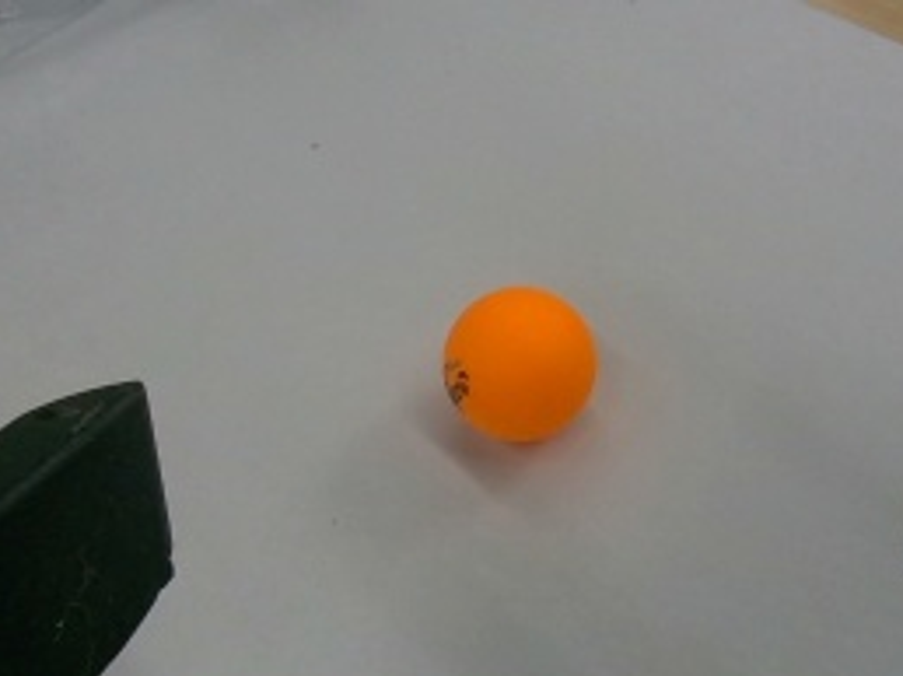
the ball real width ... 3.9 centimeters
